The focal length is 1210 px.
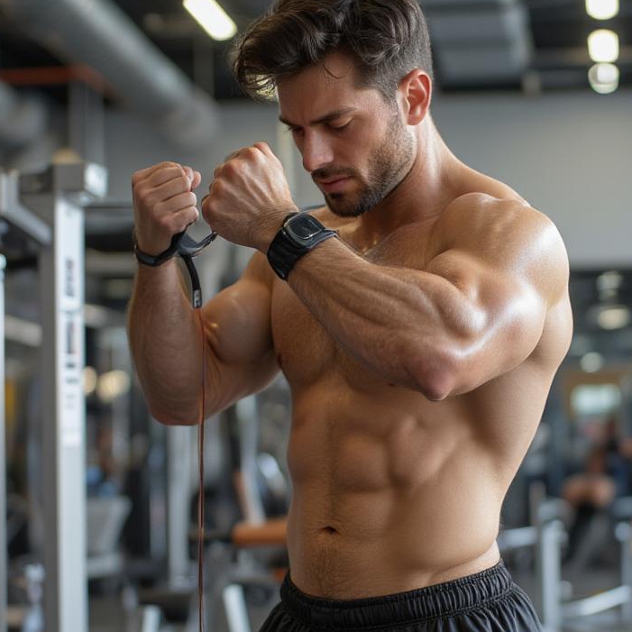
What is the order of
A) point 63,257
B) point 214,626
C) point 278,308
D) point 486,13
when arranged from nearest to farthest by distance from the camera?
point 278,308, point 63,257, point 214,626, point 486,13

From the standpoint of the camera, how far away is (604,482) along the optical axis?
24.3 feet

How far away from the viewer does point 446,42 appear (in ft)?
27.8

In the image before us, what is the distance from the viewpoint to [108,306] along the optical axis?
10.6m

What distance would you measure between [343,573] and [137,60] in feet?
21.1

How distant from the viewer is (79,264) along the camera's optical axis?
2946 mm

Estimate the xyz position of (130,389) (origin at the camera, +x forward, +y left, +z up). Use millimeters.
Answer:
(8896, 1364, -537)

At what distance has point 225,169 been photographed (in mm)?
1406

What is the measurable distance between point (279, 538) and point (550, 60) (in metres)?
6.55

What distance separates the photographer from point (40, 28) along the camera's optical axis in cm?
669

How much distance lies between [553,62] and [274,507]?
4.45m

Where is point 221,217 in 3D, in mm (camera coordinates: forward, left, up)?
(1398, 109, 113)

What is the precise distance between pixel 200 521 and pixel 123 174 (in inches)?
349

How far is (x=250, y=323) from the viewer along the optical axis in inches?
67.2

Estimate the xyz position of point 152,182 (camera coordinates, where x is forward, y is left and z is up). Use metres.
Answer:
(1.48, 0.20, 0.16)

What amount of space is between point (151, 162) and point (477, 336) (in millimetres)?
9215

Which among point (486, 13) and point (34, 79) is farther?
point (34, 79)

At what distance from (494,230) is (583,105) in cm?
912

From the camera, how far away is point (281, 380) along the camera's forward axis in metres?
5.86

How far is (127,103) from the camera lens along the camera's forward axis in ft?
27.8

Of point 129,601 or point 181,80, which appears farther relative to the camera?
point 181,80

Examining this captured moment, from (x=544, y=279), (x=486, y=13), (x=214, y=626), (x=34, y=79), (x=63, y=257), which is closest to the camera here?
(x=544, y=279)
